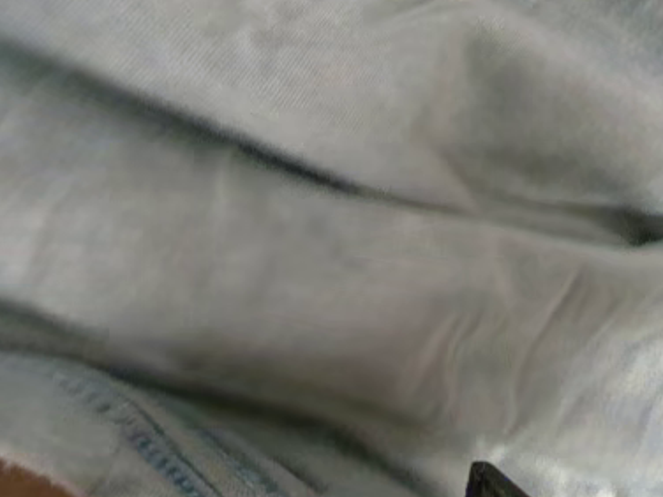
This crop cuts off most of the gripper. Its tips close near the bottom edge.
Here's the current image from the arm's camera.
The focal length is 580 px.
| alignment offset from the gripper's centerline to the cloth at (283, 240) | Left: 8 mm and up: 39 mm. |
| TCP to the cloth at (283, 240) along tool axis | 16 mm. |
